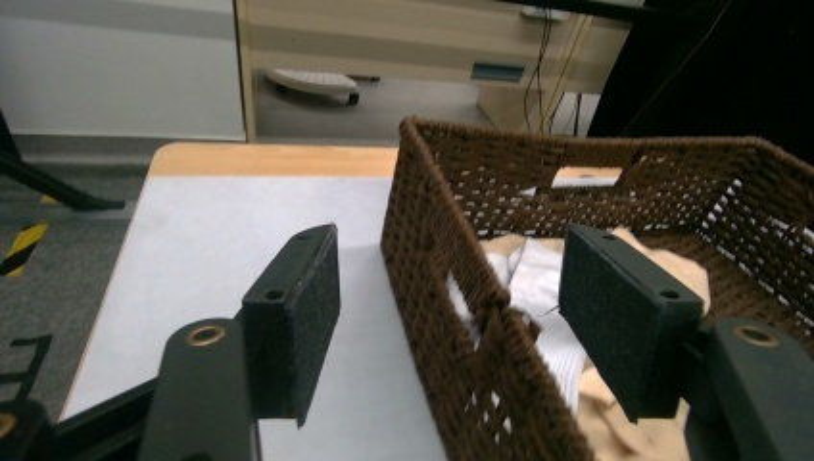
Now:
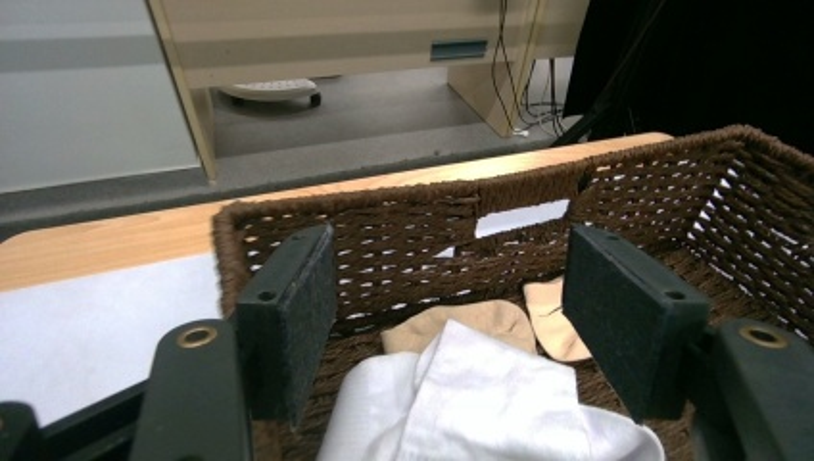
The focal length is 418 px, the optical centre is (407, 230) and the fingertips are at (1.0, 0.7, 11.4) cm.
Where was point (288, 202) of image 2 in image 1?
[445, 124]
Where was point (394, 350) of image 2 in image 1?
[490, 251]
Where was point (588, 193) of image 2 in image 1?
[637, 166]
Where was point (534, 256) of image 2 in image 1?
[589, 210]
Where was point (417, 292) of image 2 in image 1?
[502, 220]
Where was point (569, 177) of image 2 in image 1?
[627, 150]
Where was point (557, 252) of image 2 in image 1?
[606, 210]
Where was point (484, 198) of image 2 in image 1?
[568, 152]
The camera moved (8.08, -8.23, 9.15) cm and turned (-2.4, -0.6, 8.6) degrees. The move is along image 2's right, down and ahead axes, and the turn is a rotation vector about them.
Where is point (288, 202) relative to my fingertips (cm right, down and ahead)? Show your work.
Match in image 1: (445, 124)
Lens distortion: small
Without the rotation = (445, 124) rotated by (2.4, 0.6, -8.6) degrees = (432, 100)
Disparity in x = 432 - 288 = 144 px
Pixels from centre = 432 - 407 = 25 px
Depth = (focal length * move right - pixels from centre * move ahead) / disparity = (418 * 8.08 - 25 * 9.15) / 144 = (3377.44 - 228.75) / 144 = 3148.69 / 144 = 21.9 cm
Right of the camera = (x - centre x) * depth / focal length = (288 - 407) * 21.9 / 418 = -6.2 cm
Down from the camera = (y - centre y) * depth / focal length = (202 - 230) * 21.9 / 418 = -1.5 cm
Offset = (right, down, depth) - fingertips = (-6.2, -1.5, 21.9) - (1.0, 0.7, 11.4) = (-7.2, -2.2, 10.5) cm
Between the fingers? no
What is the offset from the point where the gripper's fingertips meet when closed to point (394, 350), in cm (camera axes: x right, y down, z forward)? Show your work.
Match in image 1: (490, 251)
Lens distortion: small
Without the rotation = (490, 251) rotated by (2.4, 0.6, -8.6) degrees = (495, 221)
Disparity in y = 221 - 350 = -129 px
Pixels from centre = 221 - 230 = -9 px
Depth = (focal length * move down - pixels from centre * move ahead) / disparity = (418 * (-8.23) - (-9) * 9.15) / (-129) = (-3440.14 - (-82.35)) / (-129) = -3357.79 / (-129) = 26.0 cm
Right of the camera = (x - centre x) * depth / focal length = (394 - 407) * 26.0 / 418 = -0.8 cm
Down from the camera = (y - centre y) * depth / focal length = (350 - 230) * 26.0 / 418 = 7.5 cm
Offset = (right, down, depth) - fingertips = (-0.8, 7.5, 26.0) - (1.0, 0.7, 11.4) = (-1.8, 6.8, 14.6) cm
Between the fingers? no
